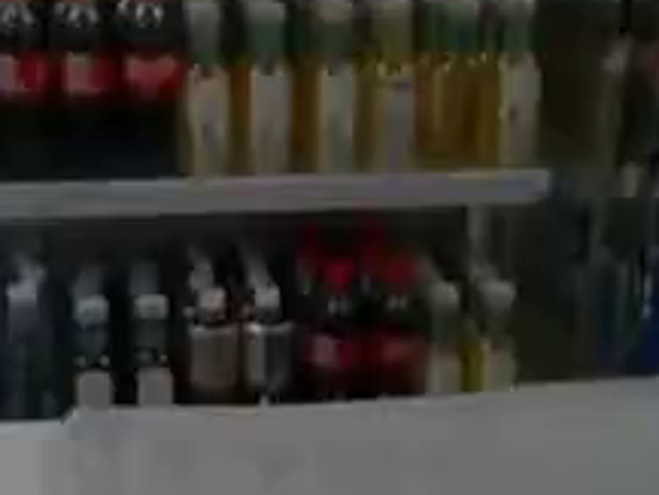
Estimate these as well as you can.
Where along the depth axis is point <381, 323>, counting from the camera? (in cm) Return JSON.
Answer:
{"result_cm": 125}
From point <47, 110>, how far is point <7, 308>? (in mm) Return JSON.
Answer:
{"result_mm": 236}
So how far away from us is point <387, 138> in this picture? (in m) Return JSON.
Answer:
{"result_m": 1.20}
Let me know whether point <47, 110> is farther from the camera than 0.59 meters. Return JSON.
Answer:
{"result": true}
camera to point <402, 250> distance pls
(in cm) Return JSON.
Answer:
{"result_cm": 138}
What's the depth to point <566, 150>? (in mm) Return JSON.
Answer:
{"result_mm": 1208}
